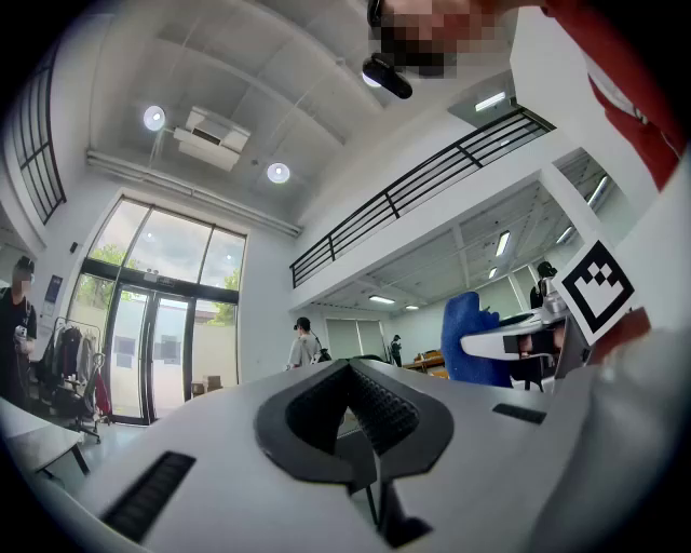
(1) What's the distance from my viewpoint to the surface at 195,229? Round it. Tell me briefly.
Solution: Seen from the camera, the surface at 195,229 lies at a depth of 2.2 meters.
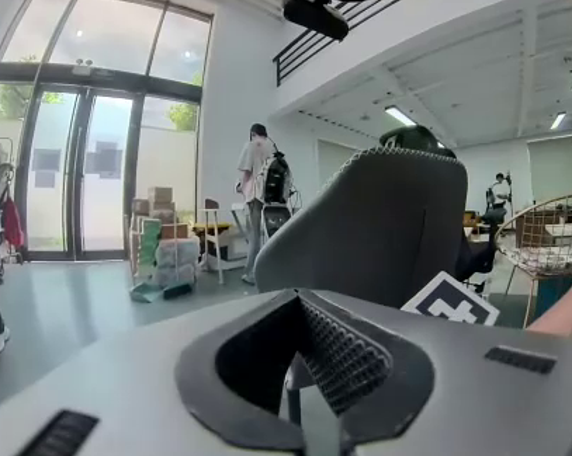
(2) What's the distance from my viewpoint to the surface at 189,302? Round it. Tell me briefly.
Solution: Seen from the camera, the surface at 189,302 lies at a depth of 1.7 meters.
